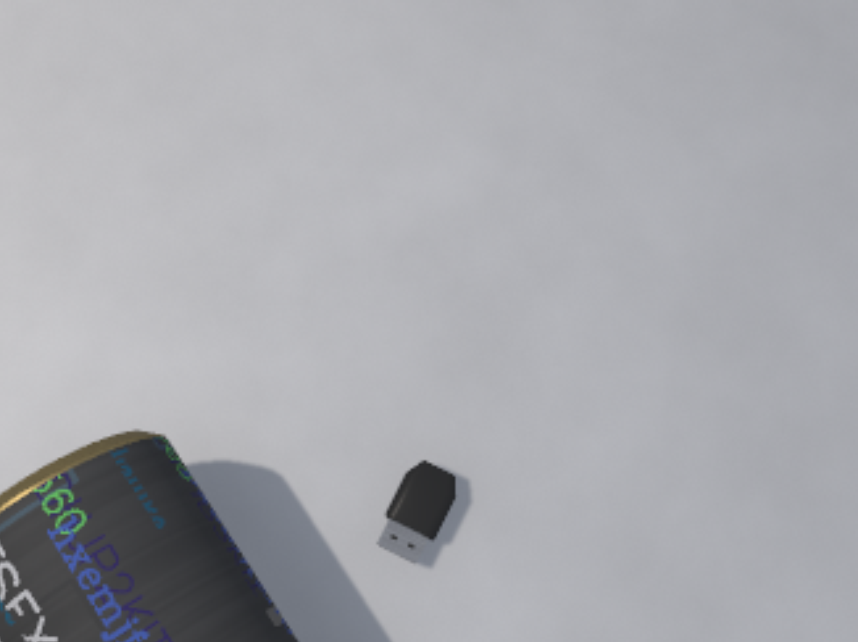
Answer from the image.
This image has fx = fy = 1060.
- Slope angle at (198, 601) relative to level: 37°
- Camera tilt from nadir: 15°
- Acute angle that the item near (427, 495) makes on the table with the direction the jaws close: 62°
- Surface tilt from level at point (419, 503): 0°
